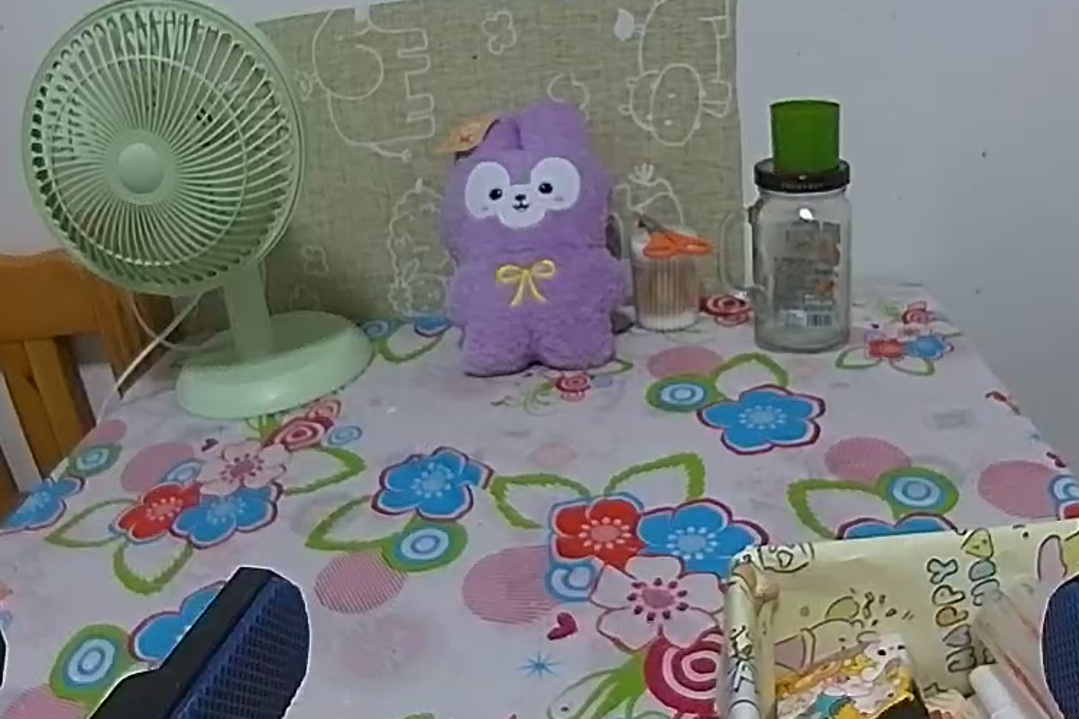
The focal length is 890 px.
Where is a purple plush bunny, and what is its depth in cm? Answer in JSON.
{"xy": [527, 242], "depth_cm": 66.9}
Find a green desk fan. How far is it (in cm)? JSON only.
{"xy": [175, 188], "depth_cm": 52.3}
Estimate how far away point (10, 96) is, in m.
0.69
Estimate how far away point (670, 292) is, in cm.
73.5
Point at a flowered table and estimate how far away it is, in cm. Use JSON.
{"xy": [421, 608], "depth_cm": 42.9}
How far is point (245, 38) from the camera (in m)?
0.51
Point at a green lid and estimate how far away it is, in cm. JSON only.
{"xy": [806, 136], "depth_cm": 63.4}
